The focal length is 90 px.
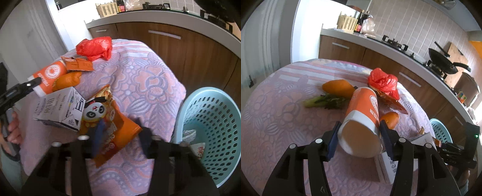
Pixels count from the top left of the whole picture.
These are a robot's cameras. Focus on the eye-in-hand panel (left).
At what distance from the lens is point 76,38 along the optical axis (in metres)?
0.620

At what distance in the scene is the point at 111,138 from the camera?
9.4 centimetres

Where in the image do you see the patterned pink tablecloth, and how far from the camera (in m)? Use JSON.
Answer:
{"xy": [143, 78], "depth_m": 0.169}

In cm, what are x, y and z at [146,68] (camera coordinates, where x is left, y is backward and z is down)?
(-5.6, -18.4, -6.3)

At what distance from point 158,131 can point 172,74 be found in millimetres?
128

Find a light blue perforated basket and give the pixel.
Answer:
(214,129)

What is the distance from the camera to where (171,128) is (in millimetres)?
114

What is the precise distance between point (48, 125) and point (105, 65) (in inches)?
7.67

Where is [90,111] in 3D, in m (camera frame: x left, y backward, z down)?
(0.047, -0.142, 0.020)

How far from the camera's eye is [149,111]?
131mm

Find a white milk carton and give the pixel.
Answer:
[60, 110]

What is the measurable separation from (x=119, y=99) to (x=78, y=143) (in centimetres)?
9.6

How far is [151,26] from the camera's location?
0.280 meters

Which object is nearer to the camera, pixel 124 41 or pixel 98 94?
pixel 98 94

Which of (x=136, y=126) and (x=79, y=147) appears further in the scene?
(x=136, y=126)

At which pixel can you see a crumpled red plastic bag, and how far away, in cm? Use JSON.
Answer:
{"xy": [95, 47], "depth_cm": 22.5}

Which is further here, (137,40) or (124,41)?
(137,40)

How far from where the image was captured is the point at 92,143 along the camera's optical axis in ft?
0.249

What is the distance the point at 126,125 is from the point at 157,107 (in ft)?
0.211

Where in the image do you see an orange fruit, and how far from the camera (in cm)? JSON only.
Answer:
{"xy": [67, 80], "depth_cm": 18.5}

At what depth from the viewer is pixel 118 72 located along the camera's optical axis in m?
0.186

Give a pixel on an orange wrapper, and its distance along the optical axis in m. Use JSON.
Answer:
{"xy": [78, 65], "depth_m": 0.194}

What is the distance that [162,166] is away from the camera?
0.045 metres
